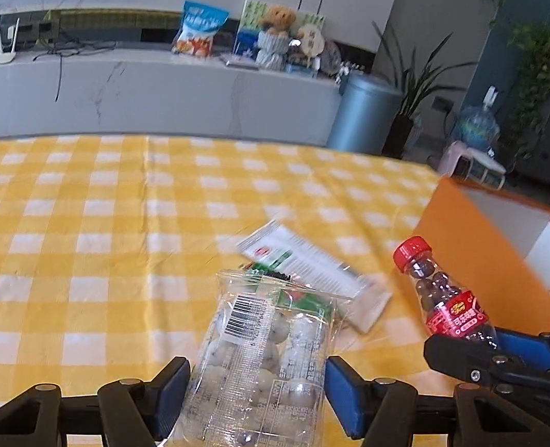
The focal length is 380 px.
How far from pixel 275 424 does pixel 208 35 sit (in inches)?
66.79

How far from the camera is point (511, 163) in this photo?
1.872m

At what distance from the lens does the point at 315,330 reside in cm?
14.3

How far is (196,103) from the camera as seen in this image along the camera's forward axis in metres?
1.501

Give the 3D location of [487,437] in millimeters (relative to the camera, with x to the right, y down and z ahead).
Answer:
(44, 42, 60)

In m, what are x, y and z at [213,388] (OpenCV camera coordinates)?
(-0.021, 0.058, 0.124)

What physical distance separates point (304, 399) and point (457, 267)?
0.716 feet

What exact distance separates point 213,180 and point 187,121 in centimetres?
119.2

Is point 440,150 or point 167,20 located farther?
point 440,150

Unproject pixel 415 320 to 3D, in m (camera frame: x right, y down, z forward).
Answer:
(0.130, 0.086, 0.328)

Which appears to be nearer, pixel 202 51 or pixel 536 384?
pixel 536 384

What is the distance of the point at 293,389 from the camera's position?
0.409 feet

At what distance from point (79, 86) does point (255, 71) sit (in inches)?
27.87

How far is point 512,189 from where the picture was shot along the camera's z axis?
2.239 meters

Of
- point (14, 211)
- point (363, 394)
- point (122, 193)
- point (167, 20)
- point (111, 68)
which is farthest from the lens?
point (167, 20)

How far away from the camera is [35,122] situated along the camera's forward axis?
1282 millimetres

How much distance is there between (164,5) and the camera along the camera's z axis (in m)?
1.428

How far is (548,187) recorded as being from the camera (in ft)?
8.664

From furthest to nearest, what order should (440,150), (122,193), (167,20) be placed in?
(440,150) → (167,20) → (122,193)

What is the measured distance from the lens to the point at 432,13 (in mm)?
1789

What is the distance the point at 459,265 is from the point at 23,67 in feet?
5.017

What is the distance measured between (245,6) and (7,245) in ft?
5.286

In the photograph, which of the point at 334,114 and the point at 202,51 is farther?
the point at 334,114
